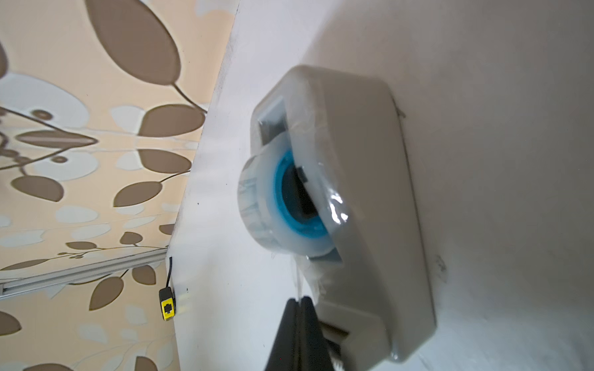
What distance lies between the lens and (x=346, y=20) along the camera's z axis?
122mm

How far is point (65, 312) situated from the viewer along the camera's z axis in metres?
0.66

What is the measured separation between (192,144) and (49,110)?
0.18 metres

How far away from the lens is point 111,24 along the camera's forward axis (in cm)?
22.6

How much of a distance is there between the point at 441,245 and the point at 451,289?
0.02m

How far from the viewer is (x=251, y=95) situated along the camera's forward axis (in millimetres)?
213

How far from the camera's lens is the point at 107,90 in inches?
11.00

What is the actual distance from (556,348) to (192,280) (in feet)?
1.72

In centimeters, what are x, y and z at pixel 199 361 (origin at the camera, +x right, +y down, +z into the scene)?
(-20.2, 34.2, 46.6)

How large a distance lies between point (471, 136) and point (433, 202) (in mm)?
28

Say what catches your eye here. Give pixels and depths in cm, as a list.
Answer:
- grey tape dispenser [369,195]: 8.3 cm

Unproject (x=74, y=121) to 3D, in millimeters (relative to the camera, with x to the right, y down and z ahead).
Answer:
(-299, -80, 300)

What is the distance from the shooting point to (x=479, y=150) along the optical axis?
0.08 m

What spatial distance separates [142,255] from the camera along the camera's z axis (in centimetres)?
78.4

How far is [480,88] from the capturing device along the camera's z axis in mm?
80

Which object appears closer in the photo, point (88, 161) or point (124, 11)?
point (124, 11)

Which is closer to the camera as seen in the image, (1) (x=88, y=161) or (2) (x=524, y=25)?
(2) (x=524, y=25)

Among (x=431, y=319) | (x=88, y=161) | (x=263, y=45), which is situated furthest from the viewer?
(x=88, y=161)
